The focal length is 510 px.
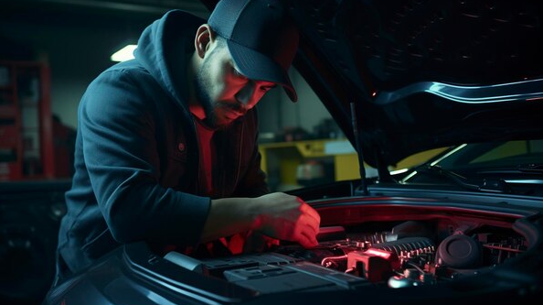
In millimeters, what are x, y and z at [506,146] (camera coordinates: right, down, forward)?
(824, -22, 1798)

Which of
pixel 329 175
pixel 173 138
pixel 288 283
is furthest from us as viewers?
pixel 329 175

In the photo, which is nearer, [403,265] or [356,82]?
[403,265]

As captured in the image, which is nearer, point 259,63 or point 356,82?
point 259,63

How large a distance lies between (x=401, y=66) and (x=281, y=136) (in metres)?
5.09

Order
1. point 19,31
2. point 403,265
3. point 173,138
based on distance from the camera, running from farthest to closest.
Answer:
point 19,31
point 173,138
point 403,265

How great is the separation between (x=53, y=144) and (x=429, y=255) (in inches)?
246

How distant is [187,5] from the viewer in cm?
727

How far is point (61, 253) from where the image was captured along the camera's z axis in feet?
4.95

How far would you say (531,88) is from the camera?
4.12 feet

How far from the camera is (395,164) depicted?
6.05 ft

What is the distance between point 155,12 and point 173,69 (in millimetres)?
6309

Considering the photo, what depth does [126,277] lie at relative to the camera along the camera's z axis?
3.08 ft

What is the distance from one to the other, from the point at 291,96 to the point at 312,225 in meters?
0.39

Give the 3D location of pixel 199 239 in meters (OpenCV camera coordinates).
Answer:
(-0.16, 0.20, 1.15)

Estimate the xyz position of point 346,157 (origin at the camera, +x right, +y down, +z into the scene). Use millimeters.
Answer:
(787, 48, 5357)

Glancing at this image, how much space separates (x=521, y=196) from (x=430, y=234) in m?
0.27

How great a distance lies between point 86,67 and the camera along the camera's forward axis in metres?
7.85

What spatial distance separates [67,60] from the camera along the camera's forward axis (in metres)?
7.71

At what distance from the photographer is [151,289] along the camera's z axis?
0.86 metres

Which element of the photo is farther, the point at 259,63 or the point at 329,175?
the point at 329,175

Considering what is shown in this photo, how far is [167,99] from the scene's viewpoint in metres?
1.42

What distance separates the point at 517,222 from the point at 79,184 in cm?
113
